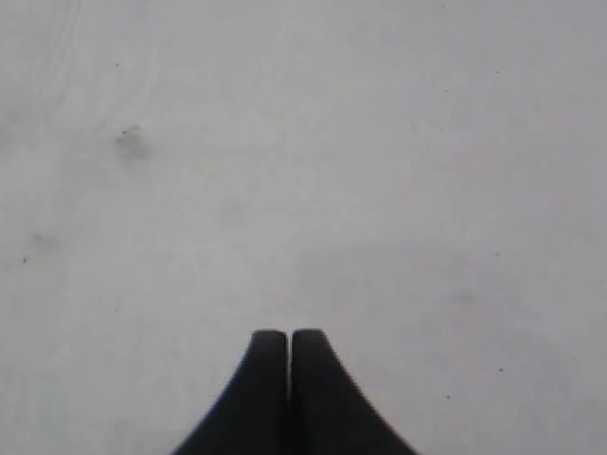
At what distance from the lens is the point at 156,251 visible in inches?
9.49

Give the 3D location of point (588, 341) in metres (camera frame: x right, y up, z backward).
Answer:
(0.112, -0.045, -0.248)

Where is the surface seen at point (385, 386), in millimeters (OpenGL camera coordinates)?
(29, -56, -222)

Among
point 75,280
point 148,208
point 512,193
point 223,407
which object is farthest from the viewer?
point 512,193

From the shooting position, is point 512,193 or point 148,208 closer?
point 148,208

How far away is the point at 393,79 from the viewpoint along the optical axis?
13.03 inches

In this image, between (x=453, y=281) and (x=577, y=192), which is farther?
(x=577, y=192)

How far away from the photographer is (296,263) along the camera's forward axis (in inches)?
9.76

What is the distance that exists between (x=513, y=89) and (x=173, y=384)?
24.5 cm

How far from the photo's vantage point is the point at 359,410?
0.287ft

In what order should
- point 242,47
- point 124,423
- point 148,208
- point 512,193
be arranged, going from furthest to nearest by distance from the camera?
point 242,47 → point 512,193 → point 148,208 → point 124,423

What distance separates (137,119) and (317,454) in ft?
0.769

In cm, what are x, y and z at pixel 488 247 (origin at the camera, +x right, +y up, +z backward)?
(8.0, -0.9, -26.9)

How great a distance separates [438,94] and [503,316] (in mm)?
134

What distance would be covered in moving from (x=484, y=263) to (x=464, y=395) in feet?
0.203

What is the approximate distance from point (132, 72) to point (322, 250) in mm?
136

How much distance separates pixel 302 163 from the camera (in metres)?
0.283

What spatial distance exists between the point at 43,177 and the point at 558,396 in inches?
8.62

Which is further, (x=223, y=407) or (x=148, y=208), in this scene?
(x=148, y=208)

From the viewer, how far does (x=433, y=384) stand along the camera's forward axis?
8.86 inches

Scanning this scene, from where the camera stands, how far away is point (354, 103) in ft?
1.032

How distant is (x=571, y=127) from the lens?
33.0 cm

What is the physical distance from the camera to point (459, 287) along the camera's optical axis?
253mm
